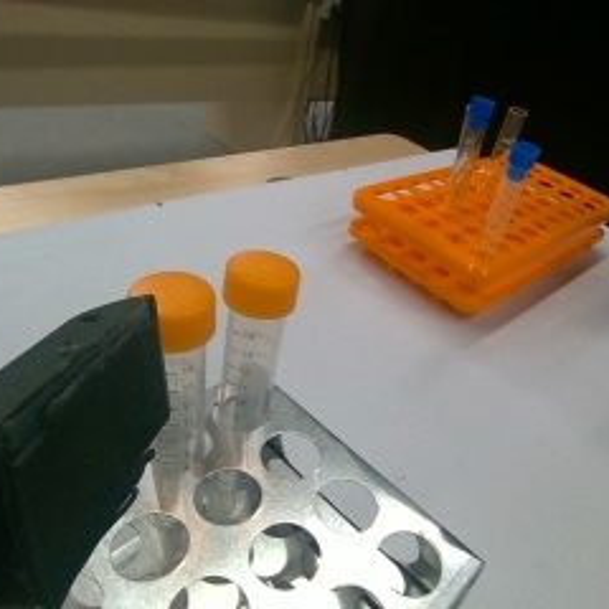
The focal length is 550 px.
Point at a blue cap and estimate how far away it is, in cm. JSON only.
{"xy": [526, 150], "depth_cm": 31.7}
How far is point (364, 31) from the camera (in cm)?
141.6
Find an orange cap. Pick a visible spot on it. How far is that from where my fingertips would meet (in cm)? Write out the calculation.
Where the fingertips would meet: pixel (426, 314), depth ≈ 11.2 cm
Orange cap: pixel (181, 293), depth ≈ 13.6 cm
Forward = object depth − fingertip depth = 13.6 − 11.2 = 2.4 cm
Right of the fingertips ≈ -5.8 cm
Down from the fingertips ≈ -0.5 cm
Total distance = √(forward² + right² + down²) = √(2.4² + (-5.8)² + (-0.5)²) = 6.3 cm
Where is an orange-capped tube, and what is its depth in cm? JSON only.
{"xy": [260, 288], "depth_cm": 14.9}
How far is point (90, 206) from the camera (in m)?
0.434
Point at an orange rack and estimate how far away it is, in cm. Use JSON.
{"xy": [417, 229], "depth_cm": 37.9}
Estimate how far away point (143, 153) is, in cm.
198.0
